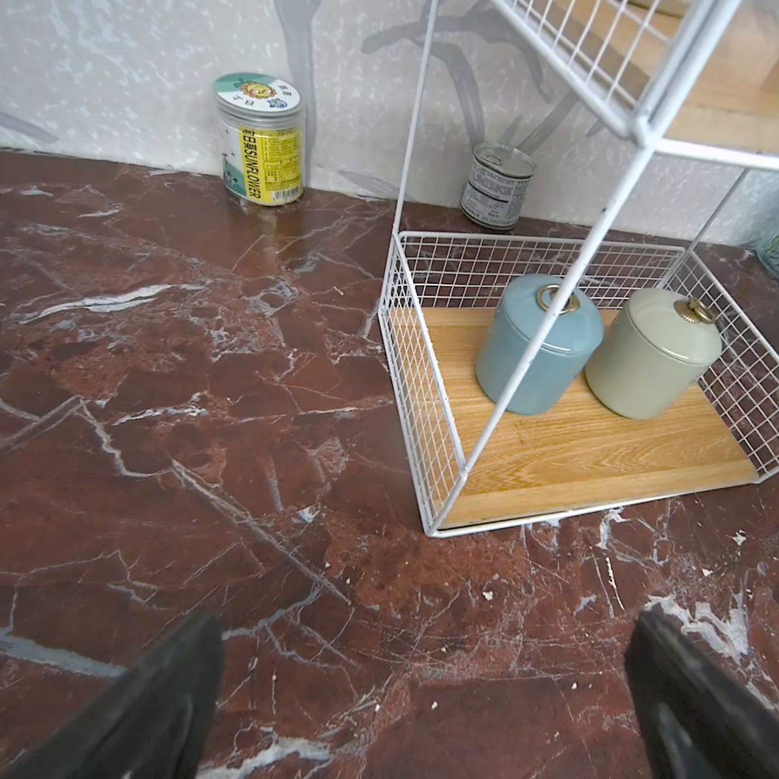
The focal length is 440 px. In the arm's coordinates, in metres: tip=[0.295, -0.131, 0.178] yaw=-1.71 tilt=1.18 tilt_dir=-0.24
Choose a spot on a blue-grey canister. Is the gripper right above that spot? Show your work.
Blue-grey canister: at (576, 333)
Where the gripper would land: (349, 719)
Error right in the image ≈ 0.124 m
Error up in the image ≈ 0.194 m
Image right, in the arm's axes = (cos(yaw), sin(yaw)) = (cos(-1.71), sin(-1.71)) = (-0.139, -0.990)
Image up, in the arm's axes = (-sin(yaw), cos(yaw)) = (0.990, -0.139)
Move = error right × image right + error up × image up = 0.124 × (-0.139, -0.990) + 0.194 × (0.990, -0.139) = (0.175, -0.150) m
Goal = tip + move = (0.295, -0.131) + (0.175, -0.150) = (0.470, -0.281) m
Distance to move = √(0.175² + (-0.150)²) = 0.230 m
Lined up (within 0.02 m)? 0.230 ≥ 0.02, so no
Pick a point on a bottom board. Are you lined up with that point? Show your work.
Bottom board: at (567, 458)
Where the gripper would land: (349, 719)
Error right in the image ≈ 0.150 m
Error up in the image ≈ 0.154 m
Image right, in the arm's axes = (cos(yaw), sin(yaw)) = (cos(-1.71), sin(-1.71)) = (-0.139, -0.990)
Image up, in the arm's axes = (-sin(yaw), cos(yaw)) = (0.990, -0.139)
Move = error right × image right + error up × image up = 0.150 × (-0.139, -0.990) + 0.154 × (0.990, -0.139) = (0.132, -0.170) m
Goal = tip + move = (0.295, -0.131) + (0.132, -0.170) = (0.427, -0.301) m
Distance to move = √(0.132² + (-0.170)²) = 0.215 m
Lined up (within 0.02 m)? 0.215 ≥ 0.02, so no
